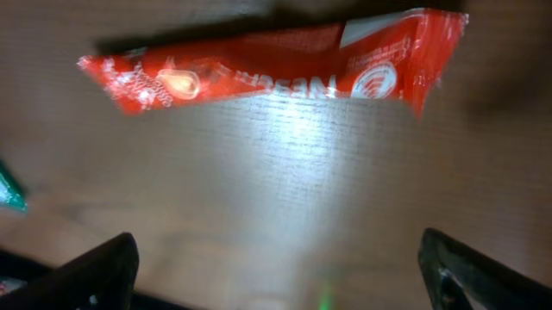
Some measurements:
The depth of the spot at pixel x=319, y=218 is 17.3 centimetres.
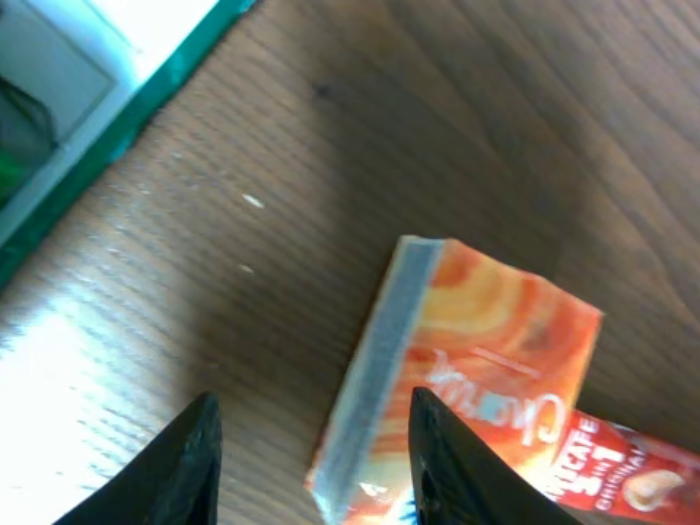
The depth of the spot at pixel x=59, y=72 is 9.6 centimetres.
